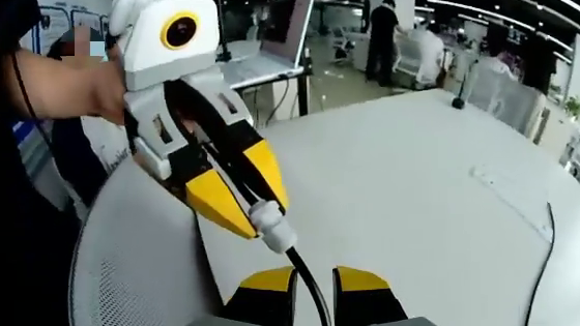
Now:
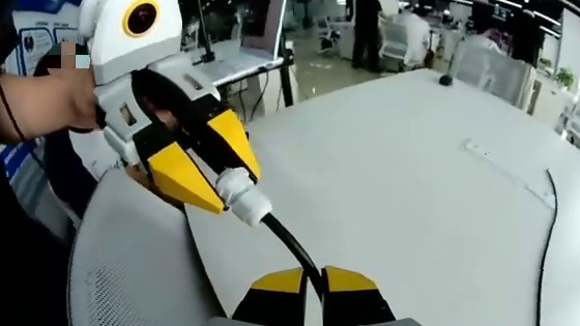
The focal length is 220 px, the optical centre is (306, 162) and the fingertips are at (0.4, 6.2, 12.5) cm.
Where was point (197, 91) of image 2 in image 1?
[232, 115]
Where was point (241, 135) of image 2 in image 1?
[274, 167]
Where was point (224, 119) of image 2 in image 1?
[259, 150]
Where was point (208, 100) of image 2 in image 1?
[243, 127]
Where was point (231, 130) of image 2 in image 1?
[265, 163]
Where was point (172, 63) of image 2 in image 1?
[206, 78]
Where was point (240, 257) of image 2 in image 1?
[244, 258]
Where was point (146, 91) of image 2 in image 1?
[179, 104]
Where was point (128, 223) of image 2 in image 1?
[139, 217]
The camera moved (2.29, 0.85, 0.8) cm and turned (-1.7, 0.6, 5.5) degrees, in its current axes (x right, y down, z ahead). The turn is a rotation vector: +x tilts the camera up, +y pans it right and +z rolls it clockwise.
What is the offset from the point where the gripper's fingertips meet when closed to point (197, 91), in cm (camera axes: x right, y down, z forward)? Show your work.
Same point in image 1: (232, 115)
Lens distortion: too large to triangulate
Estimated depth ≈ 13.8 cm
Right of the camera ≈ -7.9 cm
Down from the camera ≈ -5.1 cm
From the fingertips = (right, down, depth) − fingertips = (-7.9, -5.1, 13.8) − (0.4, 6.2, 12.5) = (-8.3, -11.3, 1.3) cm
Between the fingers? no
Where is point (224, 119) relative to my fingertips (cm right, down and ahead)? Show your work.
Same point in image 1: (259, 150)
Lens distortion: too large to triangulate
Estimated depth ≈ 13.4 cm
Right of the camera ≈ -5.4 cm
Down from the camera ≈ -2.8 cm
From the fingertips = (right, down, depth) − fingertips = (-5.4, -2.8, 13.4) − (0.4, 6.2, 12.5) = (-5.8, -9.0, 0.9) cm
Between the fingers? no
